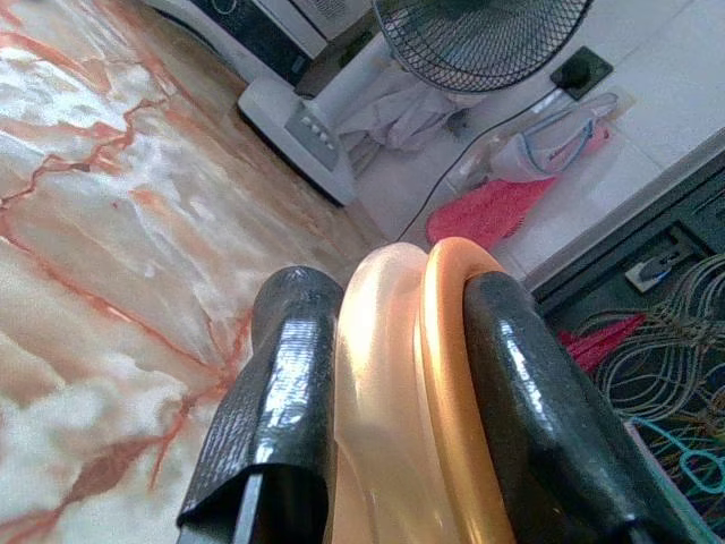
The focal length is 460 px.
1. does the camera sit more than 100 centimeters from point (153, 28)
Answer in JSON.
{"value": false}
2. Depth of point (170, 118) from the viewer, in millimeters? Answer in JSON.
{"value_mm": 447}
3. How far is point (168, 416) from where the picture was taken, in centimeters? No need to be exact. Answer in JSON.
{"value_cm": 22}
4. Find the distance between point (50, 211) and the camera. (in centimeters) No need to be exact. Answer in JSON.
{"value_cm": 24}
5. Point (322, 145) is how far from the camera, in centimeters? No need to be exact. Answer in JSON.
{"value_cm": 69}
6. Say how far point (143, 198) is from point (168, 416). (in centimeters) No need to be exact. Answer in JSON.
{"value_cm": 17}
